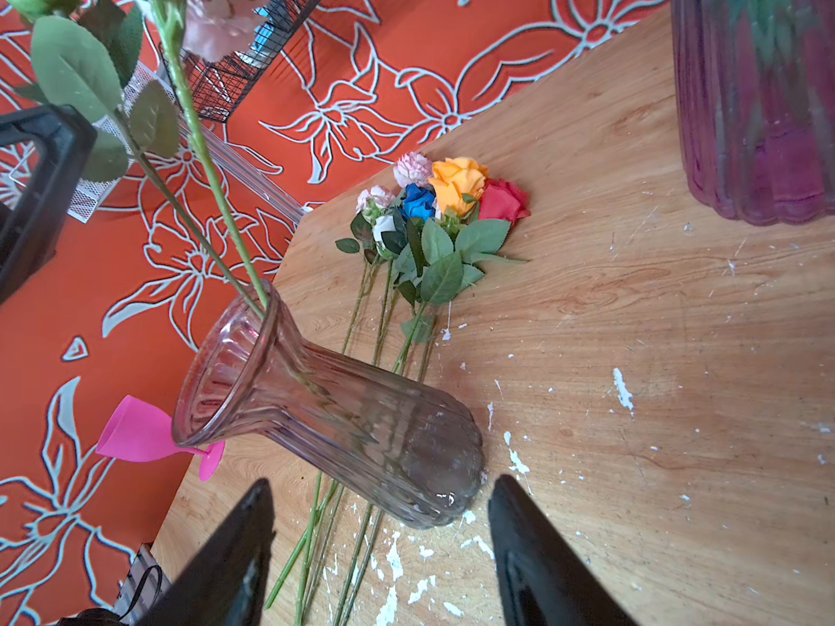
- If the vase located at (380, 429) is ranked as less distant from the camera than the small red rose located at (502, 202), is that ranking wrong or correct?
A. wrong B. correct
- B
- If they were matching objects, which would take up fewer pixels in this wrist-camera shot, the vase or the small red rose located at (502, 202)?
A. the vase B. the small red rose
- B
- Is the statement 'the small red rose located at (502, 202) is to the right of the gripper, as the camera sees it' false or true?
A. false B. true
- B
